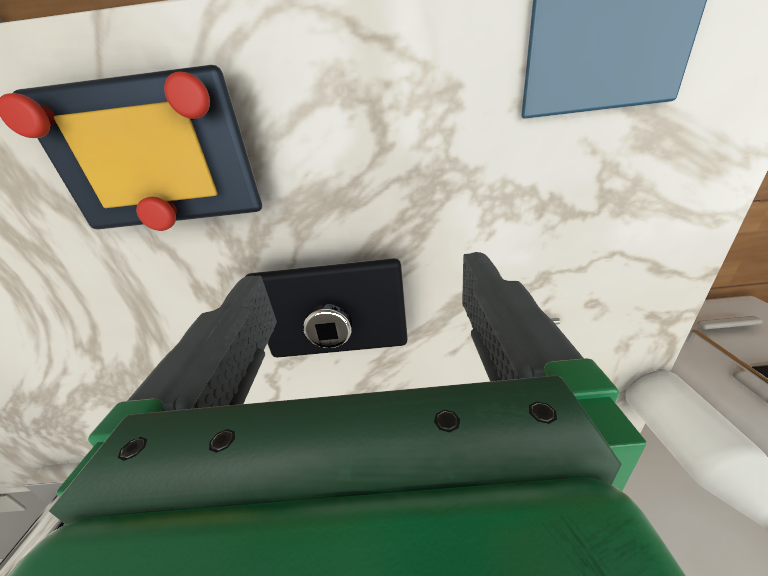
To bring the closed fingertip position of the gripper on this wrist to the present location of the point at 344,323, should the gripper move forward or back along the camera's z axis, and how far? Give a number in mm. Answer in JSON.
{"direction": "forward", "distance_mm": 152}

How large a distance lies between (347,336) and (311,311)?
0.143ft

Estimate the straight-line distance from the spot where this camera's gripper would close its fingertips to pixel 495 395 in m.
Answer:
0.098

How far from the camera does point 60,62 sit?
24.7cm

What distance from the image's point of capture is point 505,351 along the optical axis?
0.092 m

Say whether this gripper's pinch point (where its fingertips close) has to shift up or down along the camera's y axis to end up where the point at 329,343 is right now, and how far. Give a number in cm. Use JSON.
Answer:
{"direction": "down", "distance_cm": 5.6}

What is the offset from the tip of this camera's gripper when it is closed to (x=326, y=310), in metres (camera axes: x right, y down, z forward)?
(-0.046, 0.021, 0.146)

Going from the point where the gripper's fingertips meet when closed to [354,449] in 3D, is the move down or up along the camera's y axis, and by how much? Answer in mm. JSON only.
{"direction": "down", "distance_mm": 28}

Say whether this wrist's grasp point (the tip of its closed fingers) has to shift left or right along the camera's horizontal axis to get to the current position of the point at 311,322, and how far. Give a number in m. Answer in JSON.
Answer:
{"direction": "left", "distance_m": 0.061}

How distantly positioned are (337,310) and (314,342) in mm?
44

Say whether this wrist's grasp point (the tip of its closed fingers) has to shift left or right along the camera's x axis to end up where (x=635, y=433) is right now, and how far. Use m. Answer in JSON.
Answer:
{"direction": "right", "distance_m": 0.060}

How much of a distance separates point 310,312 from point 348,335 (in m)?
0.044

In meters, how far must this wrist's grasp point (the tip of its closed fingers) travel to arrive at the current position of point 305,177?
0.187

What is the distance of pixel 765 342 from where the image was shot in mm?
1140

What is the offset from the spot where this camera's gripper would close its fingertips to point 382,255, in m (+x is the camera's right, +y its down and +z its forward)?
(0.008, -0.036, 0.183)

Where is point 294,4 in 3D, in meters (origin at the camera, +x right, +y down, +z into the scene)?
(-0.067, -0.212, 0.233)

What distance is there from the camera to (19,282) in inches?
13.51

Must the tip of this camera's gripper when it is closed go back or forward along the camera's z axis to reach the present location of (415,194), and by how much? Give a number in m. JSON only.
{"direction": "forward", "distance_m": 0.151}

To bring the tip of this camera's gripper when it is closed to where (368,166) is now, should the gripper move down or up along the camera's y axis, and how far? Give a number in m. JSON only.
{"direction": "up", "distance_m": 0.114}

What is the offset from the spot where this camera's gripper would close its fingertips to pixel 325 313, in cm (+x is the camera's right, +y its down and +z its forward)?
(-4.7, 2.4, 14.5)
